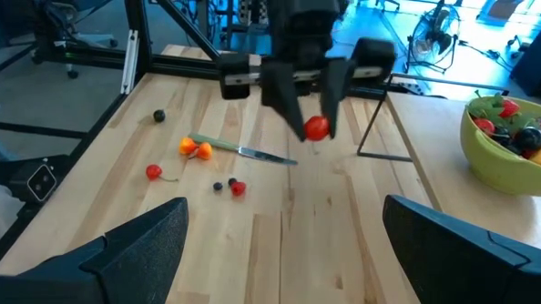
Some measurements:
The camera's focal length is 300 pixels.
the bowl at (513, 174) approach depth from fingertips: 18.1 cm.
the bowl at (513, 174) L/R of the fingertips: Right.
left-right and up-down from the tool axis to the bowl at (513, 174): 24.2 cm right, then 6.0 cm down.
